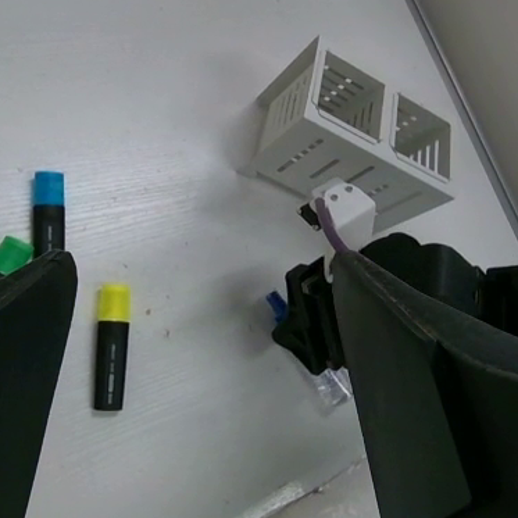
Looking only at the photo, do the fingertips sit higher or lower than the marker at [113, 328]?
higher
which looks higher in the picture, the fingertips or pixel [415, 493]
the fingertips
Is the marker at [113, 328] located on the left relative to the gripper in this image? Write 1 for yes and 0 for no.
1
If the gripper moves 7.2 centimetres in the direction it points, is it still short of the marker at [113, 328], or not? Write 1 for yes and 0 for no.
1
